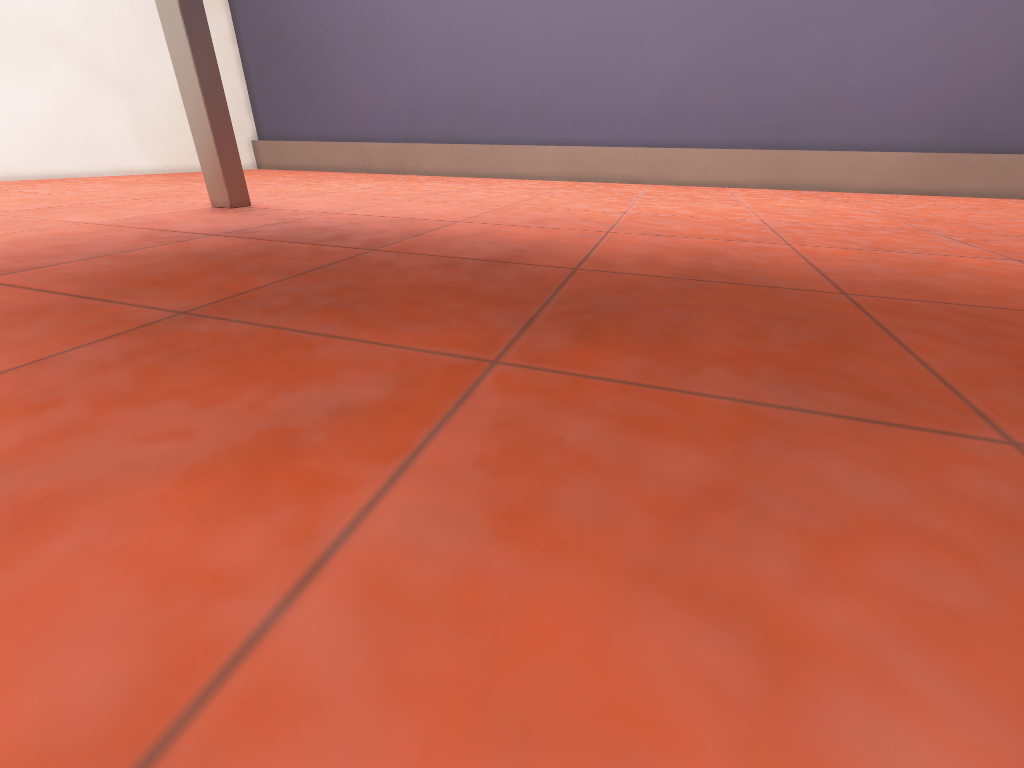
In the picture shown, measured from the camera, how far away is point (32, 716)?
4.77 inches

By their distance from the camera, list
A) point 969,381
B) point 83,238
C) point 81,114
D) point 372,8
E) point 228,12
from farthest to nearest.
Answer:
point 228,12, point 372,8, point 81,114, point 83,238, point 969,381

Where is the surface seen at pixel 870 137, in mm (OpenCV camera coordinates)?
(1330, -915, 1671)

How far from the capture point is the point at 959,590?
0.528 ft

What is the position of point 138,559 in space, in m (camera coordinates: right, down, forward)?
(-0.138, 0.065, 0.167)

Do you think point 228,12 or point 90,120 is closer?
point 90,120

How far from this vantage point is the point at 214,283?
0.49 m

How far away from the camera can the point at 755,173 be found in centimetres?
178.8

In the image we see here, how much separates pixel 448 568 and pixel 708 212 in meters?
1.18

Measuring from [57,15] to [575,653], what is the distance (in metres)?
2.63

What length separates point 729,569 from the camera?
167 millimetres

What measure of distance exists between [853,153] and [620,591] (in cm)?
215.4

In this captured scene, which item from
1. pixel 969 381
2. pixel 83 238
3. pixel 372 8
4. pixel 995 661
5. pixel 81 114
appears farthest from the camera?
pixel 372 8

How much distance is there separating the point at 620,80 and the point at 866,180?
40.02 inches

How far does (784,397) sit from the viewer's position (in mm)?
285

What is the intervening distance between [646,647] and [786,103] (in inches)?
85.72

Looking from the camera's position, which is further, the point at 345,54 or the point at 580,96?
the point at 345,54

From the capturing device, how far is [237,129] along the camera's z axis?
2.34 m

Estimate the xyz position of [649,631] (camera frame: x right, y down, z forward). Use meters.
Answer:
(0.044, 0.080, 0.145)

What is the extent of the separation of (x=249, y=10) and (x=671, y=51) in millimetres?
2004

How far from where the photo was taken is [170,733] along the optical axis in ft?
0.39

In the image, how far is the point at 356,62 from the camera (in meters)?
2.13

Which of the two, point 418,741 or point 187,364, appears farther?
point 187,364
